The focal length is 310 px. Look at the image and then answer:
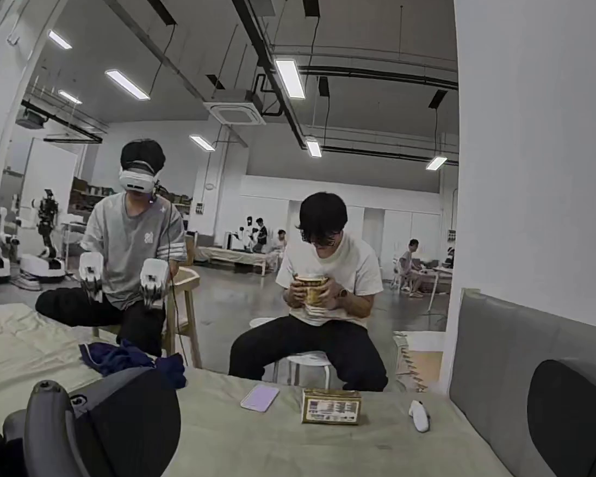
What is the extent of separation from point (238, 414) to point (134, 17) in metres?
7.938

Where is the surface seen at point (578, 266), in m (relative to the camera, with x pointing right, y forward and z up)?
(0.572, 0.457, -0.073)

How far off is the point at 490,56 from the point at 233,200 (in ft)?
30.471

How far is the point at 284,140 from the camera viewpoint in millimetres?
9568

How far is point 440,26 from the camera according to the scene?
4544 millimetres

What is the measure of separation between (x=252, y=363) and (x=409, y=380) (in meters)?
1.350

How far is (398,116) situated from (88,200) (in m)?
11.494

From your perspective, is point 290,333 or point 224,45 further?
point 224,45

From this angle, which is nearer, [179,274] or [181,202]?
[179,274]

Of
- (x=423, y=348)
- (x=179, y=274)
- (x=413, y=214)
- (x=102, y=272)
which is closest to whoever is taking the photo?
(x=102, y=272)

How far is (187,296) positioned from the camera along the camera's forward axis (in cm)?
160.6

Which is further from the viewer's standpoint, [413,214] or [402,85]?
[413,214]

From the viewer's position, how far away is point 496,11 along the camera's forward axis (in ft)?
2.737

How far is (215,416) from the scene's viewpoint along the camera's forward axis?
72.9 centimetres

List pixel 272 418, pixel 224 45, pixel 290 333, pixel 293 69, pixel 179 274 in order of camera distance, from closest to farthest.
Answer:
pixel 272 418
pixel 290 333
pixel 179 274
pixel 293 69
pixel 224 45

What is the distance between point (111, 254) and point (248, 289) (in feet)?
15.282

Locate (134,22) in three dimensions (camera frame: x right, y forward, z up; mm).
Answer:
(-3071, 4103, 3621)

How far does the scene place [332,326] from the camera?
134.3cm

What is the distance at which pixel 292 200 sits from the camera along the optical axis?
9452 mm

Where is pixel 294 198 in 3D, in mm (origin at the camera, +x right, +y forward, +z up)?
(-121, 9465, 1227)

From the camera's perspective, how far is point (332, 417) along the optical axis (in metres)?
0.744

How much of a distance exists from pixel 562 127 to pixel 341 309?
1094 mm

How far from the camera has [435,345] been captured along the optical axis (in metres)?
2.835
